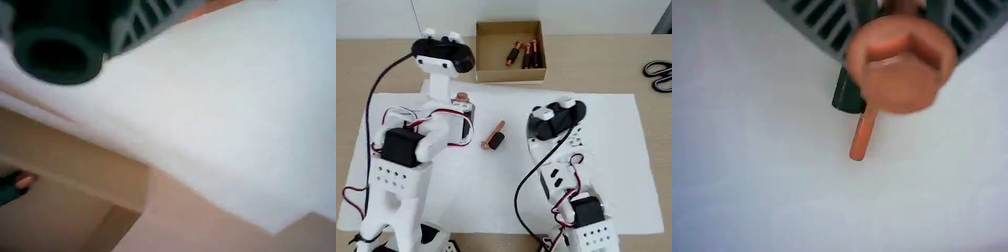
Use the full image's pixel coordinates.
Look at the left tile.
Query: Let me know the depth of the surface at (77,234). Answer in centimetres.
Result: 23.6 cm or so.
